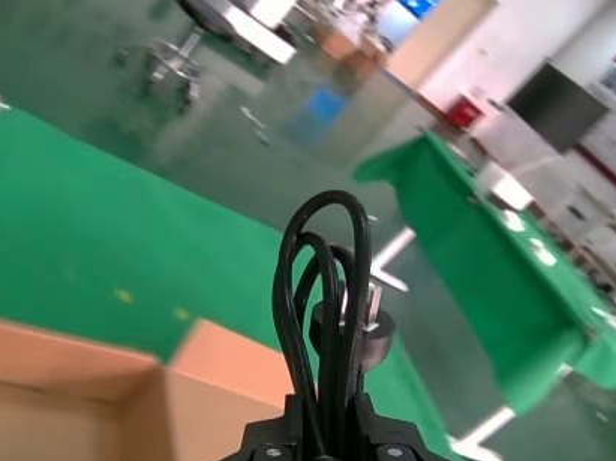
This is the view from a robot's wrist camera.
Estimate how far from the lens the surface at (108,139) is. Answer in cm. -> 237.7
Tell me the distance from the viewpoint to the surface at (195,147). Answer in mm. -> 2760
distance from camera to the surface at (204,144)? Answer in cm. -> 284.8
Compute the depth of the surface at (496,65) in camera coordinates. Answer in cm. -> 750.0
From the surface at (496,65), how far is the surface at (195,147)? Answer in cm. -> 586.6
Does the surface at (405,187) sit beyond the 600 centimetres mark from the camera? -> Nope.
